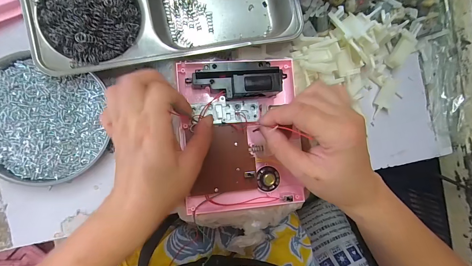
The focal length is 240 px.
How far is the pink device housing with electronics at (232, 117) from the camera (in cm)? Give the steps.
Edges: (239, 60), (239, 210)
True size ≈ 16.6 cm
Apparent size = 210 − 60 = 150 px
Depth = focal length × true size ÷ apparent size = 240 × 16.6 ÷ 150 = 26.6 cm
